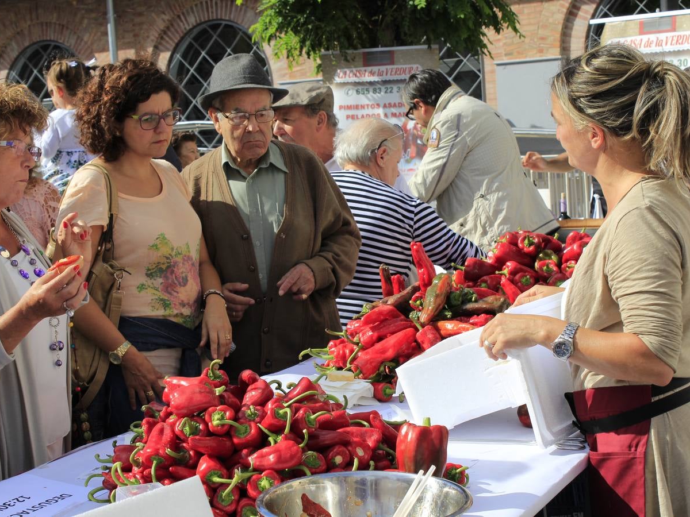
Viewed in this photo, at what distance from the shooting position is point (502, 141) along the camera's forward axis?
5.38 m

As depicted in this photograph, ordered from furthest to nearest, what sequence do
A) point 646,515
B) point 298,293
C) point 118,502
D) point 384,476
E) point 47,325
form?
point 298,293, point 47,325, point 646,515, point 384,476, point 118,502

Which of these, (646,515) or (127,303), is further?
(127,303)

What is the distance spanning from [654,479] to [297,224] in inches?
72.2

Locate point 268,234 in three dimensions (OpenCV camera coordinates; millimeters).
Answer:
(-323, -104, 3404)

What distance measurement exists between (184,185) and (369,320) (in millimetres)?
1034

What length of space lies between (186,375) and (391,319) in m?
0.83

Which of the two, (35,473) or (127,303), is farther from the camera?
(127,303)

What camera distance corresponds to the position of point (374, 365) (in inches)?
107

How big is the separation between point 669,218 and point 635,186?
122 millimetres

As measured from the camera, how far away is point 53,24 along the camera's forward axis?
15.5m

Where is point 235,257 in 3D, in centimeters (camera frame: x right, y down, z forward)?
(-46, 0, 336)

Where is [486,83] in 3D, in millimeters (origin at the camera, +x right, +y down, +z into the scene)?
(2235, -2761, 12589)

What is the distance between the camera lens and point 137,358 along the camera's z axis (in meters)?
2.87

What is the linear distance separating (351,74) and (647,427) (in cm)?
630

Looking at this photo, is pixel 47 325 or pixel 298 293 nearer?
pixel 47 325

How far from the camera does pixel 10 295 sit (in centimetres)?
246

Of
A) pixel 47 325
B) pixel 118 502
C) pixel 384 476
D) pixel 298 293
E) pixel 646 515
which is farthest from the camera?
pixel 298 293

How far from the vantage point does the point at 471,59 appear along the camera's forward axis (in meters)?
12.8

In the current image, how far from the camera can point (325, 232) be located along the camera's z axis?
3551 millimetres

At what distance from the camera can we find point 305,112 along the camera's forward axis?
4424 millimetres

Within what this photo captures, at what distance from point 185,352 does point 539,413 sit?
149 cm

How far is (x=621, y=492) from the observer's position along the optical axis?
2.07m
